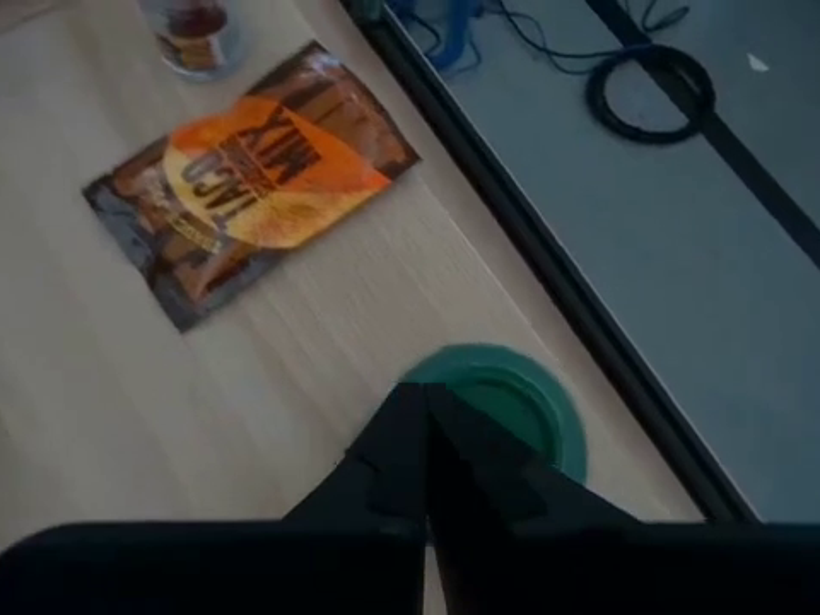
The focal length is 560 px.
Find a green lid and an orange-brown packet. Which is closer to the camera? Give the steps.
Green lid: at (497, 381), depth ~ 11.9 cm
Orange-brown packet: at (258, 173), depth ~ 23.2 cm
Comparison: 11.9 < 23.2
Closer: green lid
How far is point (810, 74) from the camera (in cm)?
140.1
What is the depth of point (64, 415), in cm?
21.5
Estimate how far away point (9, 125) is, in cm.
24.4
